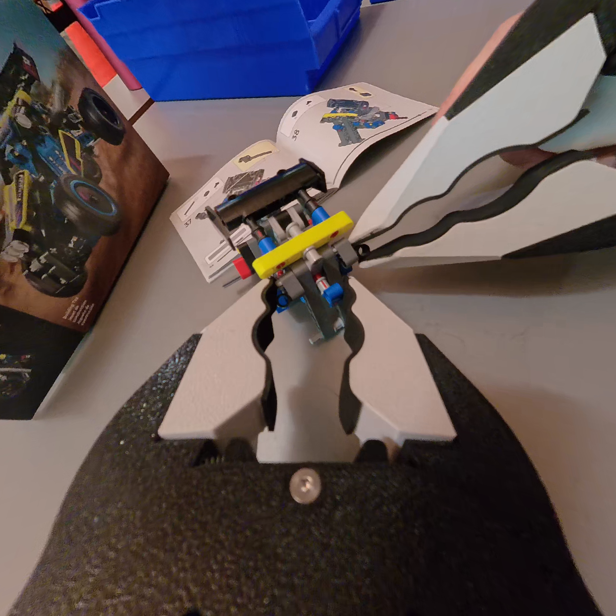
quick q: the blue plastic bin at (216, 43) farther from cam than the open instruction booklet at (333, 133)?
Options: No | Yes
Yes
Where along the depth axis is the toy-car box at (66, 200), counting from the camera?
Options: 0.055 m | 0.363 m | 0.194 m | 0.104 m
0.194 m
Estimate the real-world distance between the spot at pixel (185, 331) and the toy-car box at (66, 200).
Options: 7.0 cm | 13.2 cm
13.2 cm
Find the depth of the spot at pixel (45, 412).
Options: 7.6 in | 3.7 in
7.6 in
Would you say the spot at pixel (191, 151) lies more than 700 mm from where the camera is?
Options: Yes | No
No
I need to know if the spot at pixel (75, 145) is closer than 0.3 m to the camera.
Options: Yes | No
Yes
